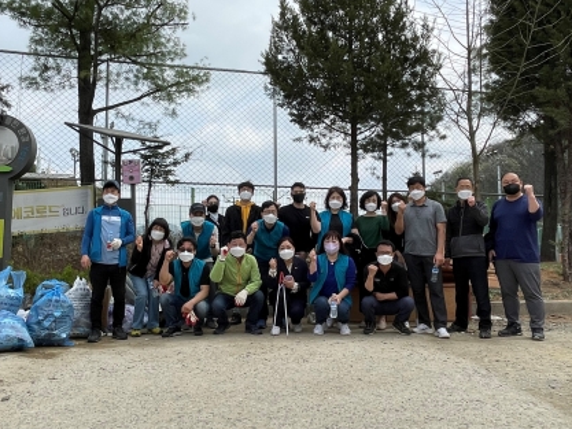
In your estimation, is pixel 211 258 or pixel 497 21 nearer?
pixel 211 258

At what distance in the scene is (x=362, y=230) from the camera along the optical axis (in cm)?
766

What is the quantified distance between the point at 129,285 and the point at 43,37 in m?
5.63

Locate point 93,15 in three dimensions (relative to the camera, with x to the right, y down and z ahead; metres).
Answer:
(-3.31, -3.42, 10.33)

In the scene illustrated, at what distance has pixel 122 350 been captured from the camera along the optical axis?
608 centimetres

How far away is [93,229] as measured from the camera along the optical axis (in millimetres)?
6862

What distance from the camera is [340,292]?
6986 millimetres

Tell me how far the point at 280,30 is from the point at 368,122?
7.26 ft

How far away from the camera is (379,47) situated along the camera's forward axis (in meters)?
10.1

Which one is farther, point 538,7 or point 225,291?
point 538,7

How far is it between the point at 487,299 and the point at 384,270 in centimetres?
120

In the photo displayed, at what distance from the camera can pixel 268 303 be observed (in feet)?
24.8

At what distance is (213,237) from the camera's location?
24.9 ft

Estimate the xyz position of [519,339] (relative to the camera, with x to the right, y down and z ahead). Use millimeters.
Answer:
(2551, 1369, 6823)

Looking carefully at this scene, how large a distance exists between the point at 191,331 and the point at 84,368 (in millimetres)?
2171

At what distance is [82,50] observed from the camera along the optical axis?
10581 mm

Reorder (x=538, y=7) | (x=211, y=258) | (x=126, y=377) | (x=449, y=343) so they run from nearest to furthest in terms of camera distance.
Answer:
(x=126, y=377) → (x=449, y=343) → (x=211, y=258) → (x=538, y=7)

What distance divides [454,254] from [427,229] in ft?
1.38

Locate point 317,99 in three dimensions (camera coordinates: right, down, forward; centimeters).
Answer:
(52, -193, 1026)

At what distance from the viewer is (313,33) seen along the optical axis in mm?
10224

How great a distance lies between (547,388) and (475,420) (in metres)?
1.14

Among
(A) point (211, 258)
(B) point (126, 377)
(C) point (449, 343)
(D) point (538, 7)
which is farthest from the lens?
(D) point (538, 7)

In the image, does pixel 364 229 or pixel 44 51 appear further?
pixel 44 51
